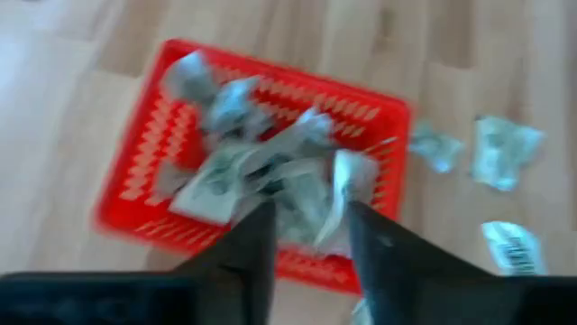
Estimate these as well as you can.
Is the red basket at (370, 114) located on the left relative to the gripper in this image?
=> no
Project the fingertip-to-red basket at (370, 114) vector onto the approach axis: how long is it? A rough figure will do. Reply in plain English.
=> That'd be 9 cm.
